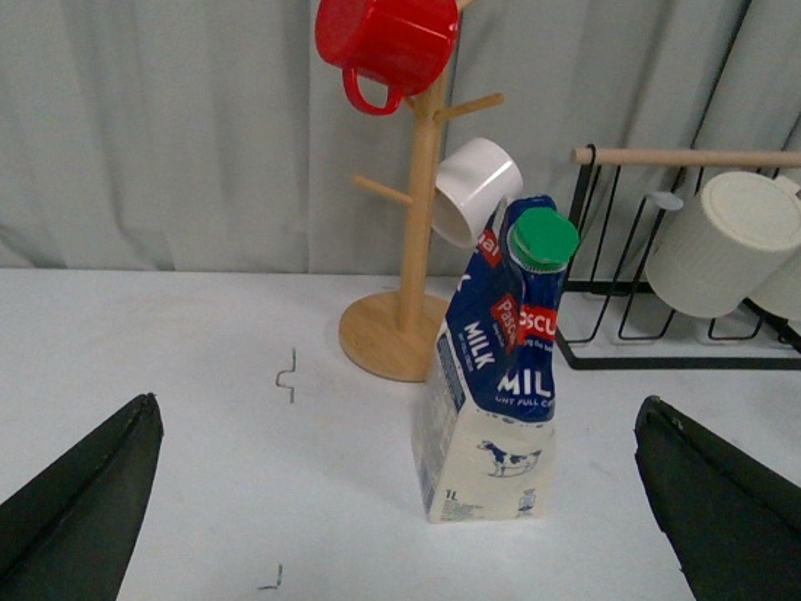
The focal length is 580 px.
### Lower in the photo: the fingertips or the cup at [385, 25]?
the fingertips

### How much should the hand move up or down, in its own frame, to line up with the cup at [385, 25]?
27 millimeters up

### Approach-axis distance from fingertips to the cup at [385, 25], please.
approx. 301 millimeters

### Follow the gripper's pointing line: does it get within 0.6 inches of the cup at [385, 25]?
no

